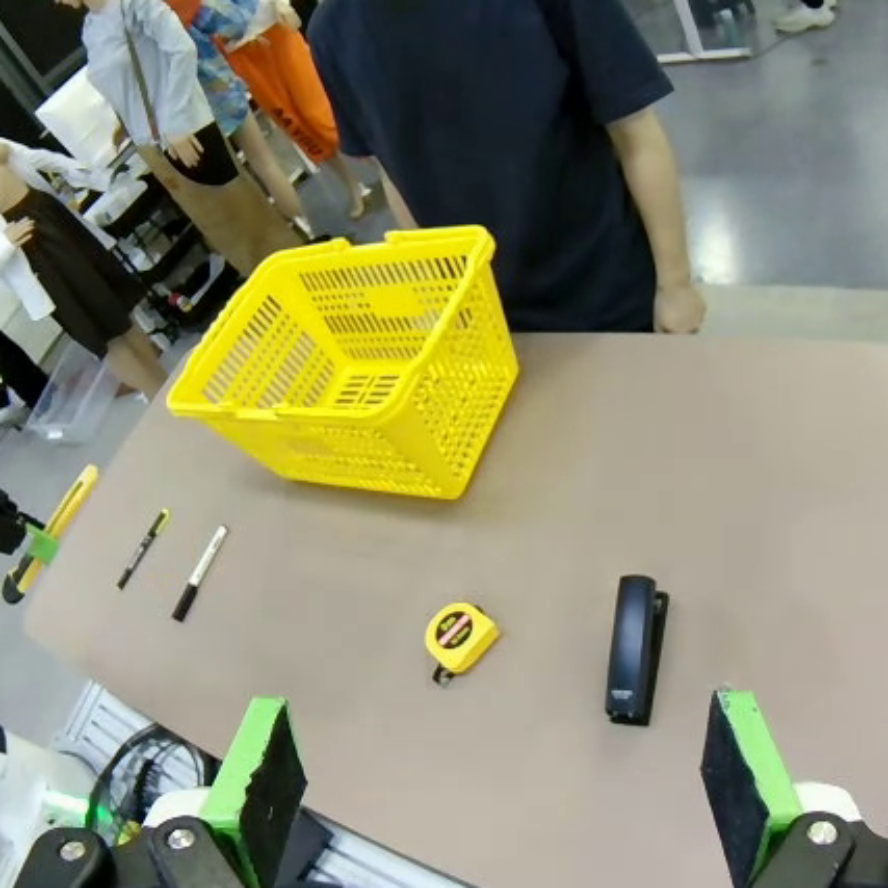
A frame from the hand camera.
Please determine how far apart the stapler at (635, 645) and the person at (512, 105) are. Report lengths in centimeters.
63.1 cm
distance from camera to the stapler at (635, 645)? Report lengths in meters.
0.576 m
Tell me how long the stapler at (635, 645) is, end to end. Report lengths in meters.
0.120 m
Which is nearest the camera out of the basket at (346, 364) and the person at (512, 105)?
The person
